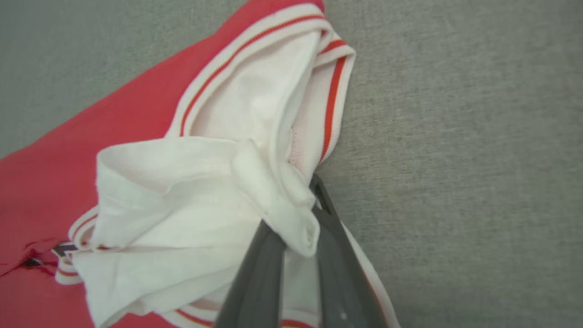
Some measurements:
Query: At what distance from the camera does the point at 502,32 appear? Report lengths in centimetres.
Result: 9.1 centimetres
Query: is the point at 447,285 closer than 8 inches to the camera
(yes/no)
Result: yes
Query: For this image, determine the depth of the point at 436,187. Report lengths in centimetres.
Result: 9.1 centimetres
